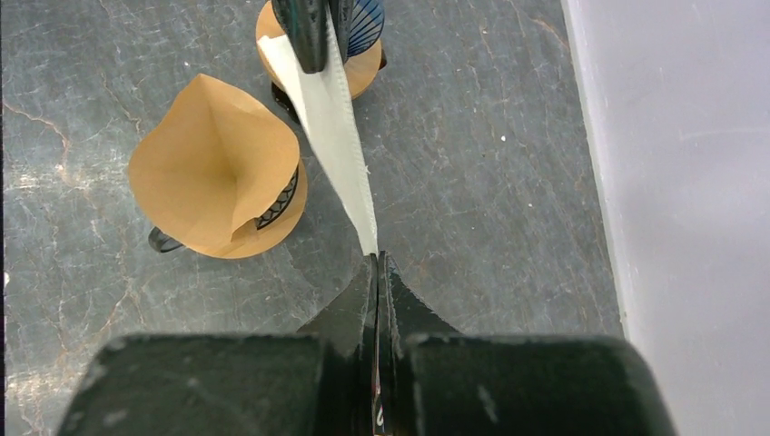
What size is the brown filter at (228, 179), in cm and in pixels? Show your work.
Real span ≈ 12.5 cm
Edge pixels: (159, 125), (291, 230)
Span in the image = √((291 - 159)² + (230 - 125)²) = 169 px
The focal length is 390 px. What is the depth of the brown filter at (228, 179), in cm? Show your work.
Depth = focal length · real span / span in the image = 390 · 12.5 / 169 = 28.8 cm
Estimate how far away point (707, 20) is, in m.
0.46
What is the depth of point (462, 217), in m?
0.50
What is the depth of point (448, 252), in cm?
48.6
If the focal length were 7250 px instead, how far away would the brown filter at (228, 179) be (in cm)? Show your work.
Depth = focal length · real span / span in the image = 7250 · 12.5 / 169 = 536.2 cm
